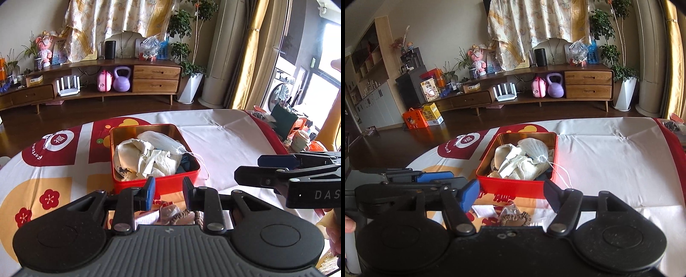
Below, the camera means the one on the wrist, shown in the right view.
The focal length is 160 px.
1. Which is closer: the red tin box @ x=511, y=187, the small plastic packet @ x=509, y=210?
Pretty sure it's the small plastic packet.
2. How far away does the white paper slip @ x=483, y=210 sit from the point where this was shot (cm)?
30.6 cm, roughly.
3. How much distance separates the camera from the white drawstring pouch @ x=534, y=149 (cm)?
Close to 36.9 cm.
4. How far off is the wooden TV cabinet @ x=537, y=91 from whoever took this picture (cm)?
Roughly 157.6 cm.
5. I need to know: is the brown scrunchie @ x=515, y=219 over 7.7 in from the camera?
Yes
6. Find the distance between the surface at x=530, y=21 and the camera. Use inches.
It's 49.7 in away.
